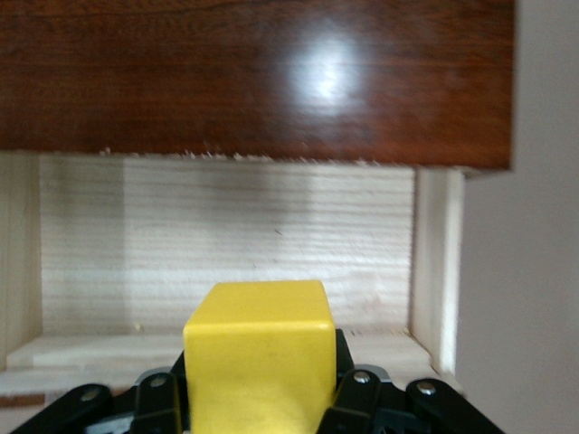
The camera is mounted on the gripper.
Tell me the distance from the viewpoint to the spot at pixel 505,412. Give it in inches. 16.3
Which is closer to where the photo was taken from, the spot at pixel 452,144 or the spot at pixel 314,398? spot at pixel 314,398
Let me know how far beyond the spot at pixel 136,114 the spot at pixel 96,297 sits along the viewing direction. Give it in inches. 3.5
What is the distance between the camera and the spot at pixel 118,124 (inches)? 7.5
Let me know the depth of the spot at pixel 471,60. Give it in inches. 7.8
